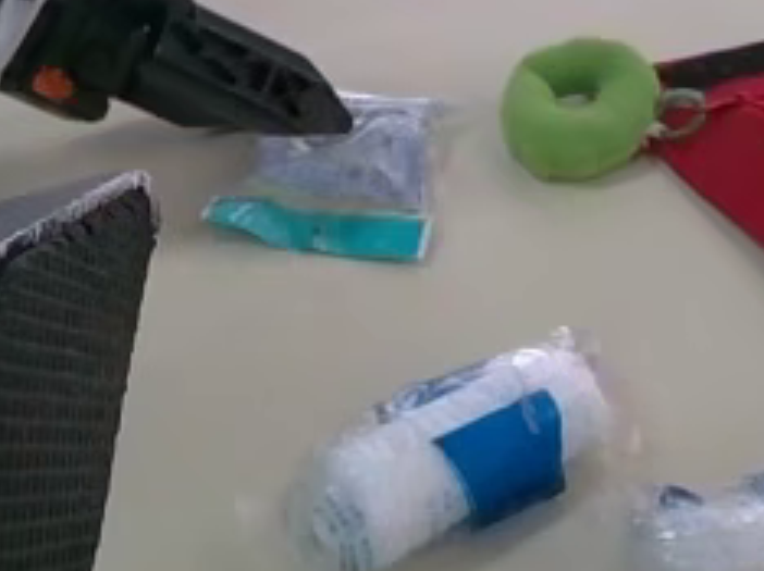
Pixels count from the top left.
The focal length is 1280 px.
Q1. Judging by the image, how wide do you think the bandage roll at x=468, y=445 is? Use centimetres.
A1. approximately 3.8 centimetres

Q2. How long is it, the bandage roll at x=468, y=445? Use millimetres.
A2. approximately 89 millimetres

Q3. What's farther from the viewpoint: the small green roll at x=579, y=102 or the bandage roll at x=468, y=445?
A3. the small green roll

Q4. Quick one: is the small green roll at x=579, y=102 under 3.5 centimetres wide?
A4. nope

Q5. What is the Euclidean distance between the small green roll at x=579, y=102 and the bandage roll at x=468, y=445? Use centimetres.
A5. approximately 20.3 centimetres

